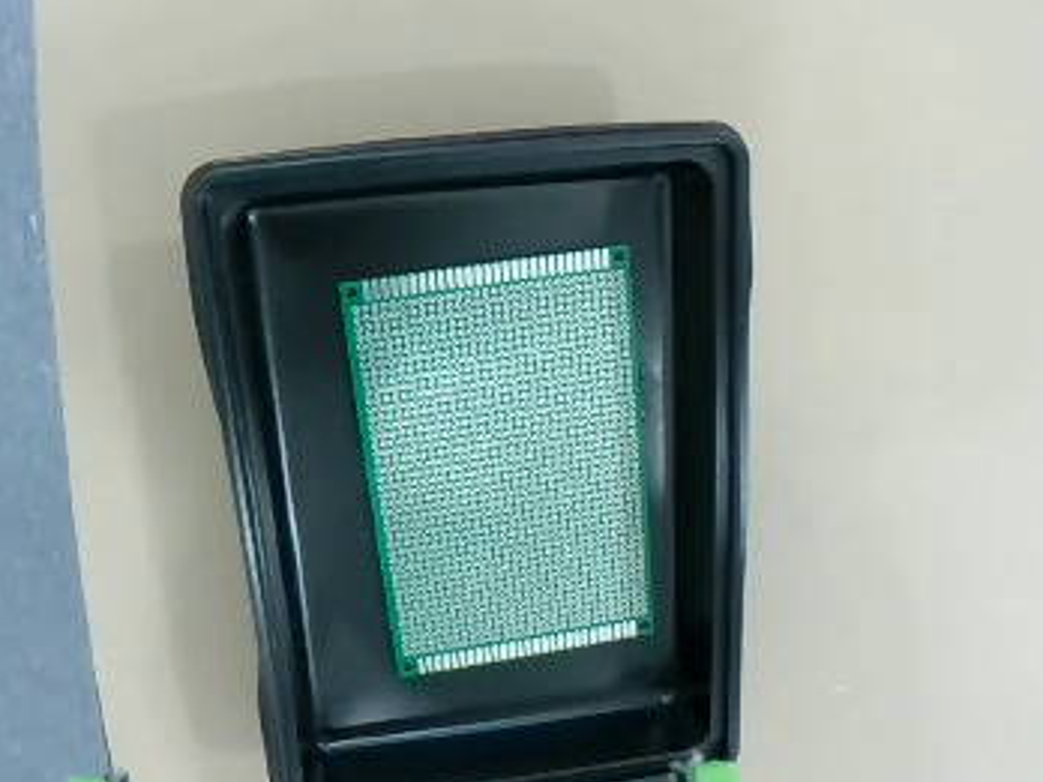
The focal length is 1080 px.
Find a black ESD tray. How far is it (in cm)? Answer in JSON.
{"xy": [367, 747], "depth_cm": 31.9}
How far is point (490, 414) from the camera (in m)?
0.295
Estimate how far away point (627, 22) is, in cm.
26.9
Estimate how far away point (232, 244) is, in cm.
25.3
